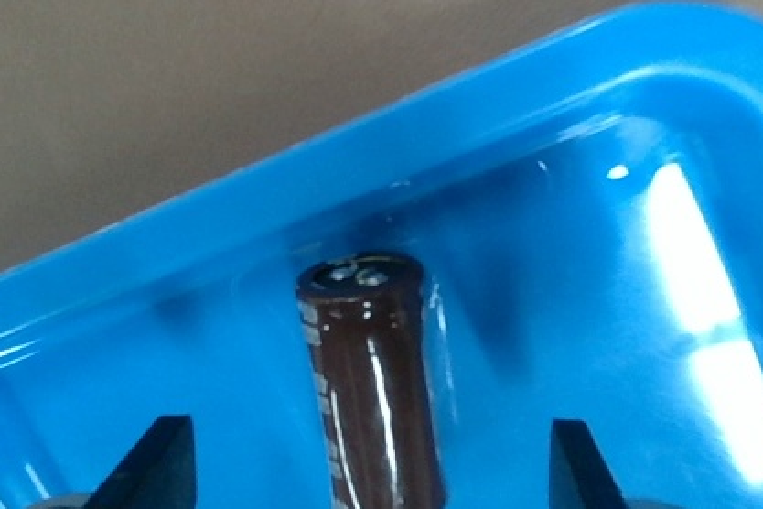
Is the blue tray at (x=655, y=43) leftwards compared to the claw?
no
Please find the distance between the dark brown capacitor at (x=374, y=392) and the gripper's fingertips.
Around 25 millimetres to the dark brown capacitor at (x=374, y=392).
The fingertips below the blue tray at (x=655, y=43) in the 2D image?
Yes.
